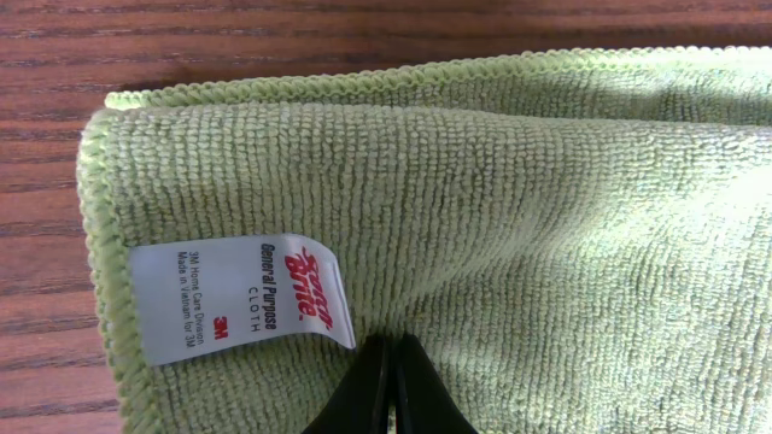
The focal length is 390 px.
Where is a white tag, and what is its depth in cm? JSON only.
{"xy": [243, 289], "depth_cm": 8.1}
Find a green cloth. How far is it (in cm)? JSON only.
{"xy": [528, 191], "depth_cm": 8.3}
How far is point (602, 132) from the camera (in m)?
0.085
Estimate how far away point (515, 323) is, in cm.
9.3
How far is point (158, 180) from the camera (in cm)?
7.5
